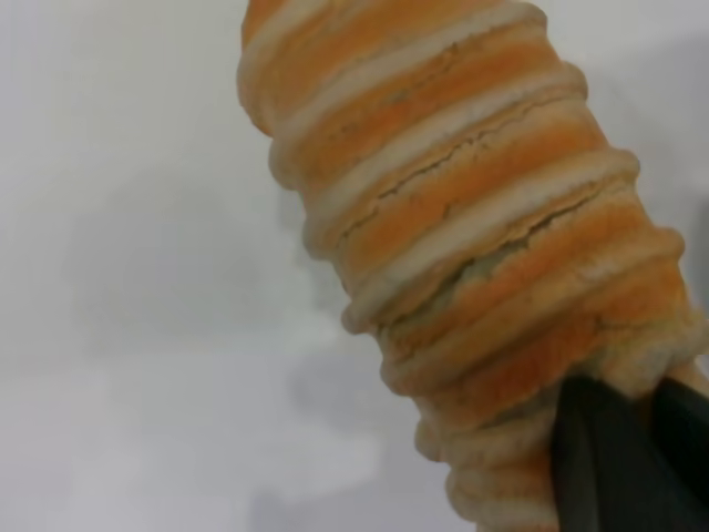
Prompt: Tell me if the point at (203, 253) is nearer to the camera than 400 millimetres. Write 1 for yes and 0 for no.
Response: 1

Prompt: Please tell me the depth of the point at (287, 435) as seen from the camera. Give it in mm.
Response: 265 millimetres

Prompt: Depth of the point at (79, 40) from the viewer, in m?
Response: 0.300 metres

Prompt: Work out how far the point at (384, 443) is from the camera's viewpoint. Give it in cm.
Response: 26.1 centimetres

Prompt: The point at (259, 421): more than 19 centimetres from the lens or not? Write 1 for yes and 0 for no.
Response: 1

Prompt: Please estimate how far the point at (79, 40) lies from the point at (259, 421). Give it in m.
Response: 0.184 metres

